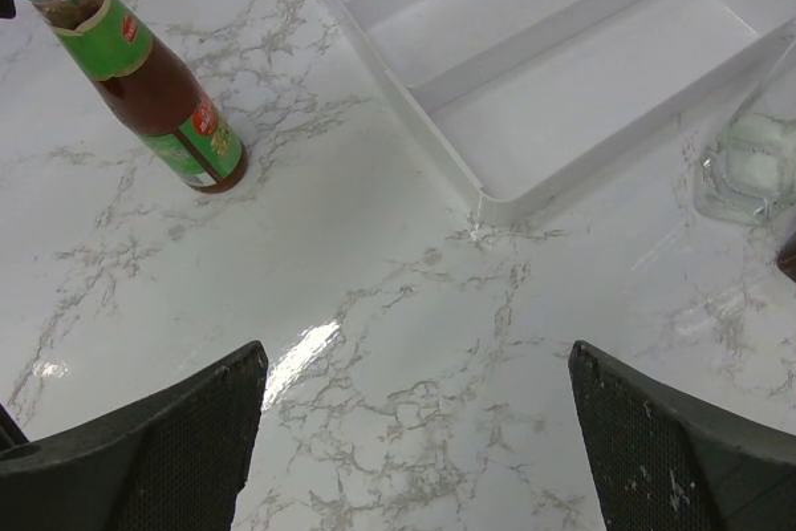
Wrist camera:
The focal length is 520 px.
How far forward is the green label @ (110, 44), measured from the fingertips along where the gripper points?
7.2 in.
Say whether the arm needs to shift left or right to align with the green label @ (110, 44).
Left.
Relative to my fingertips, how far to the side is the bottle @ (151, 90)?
Left 6.0 in.
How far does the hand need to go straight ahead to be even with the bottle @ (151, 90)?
7.7 in.
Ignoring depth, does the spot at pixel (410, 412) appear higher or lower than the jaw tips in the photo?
Lower.
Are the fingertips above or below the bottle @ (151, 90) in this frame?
Below.
